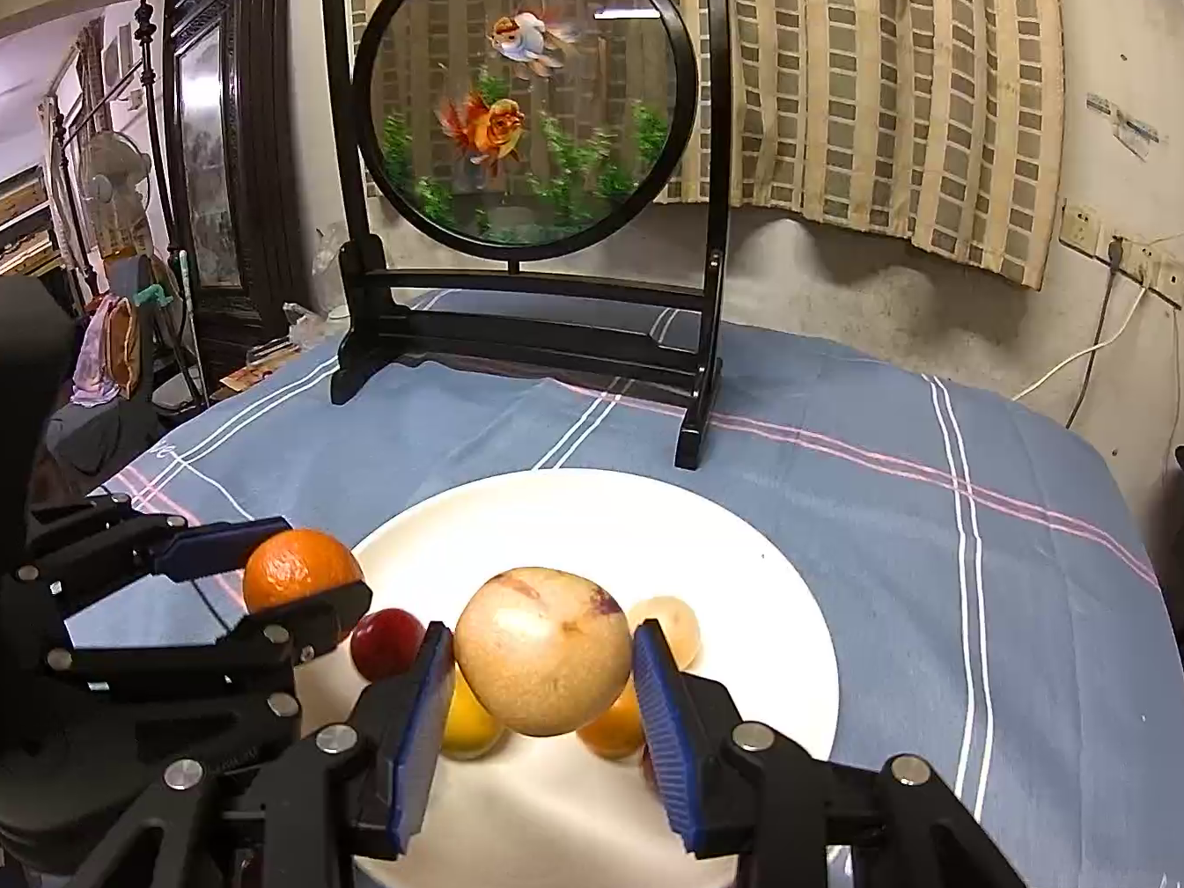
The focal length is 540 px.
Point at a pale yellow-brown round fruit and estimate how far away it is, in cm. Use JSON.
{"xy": [542, 661], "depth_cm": 10.6}
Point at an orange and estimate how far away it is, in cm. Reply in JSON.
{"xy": [300, 571], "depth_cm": 16.6}
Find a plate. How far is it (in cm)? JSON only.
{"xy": [749, 593], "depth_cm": 26.4}
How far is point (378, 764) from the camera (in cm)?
7.3
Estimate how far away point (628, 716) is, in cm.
19.9
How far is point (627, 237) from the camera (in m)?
0.978
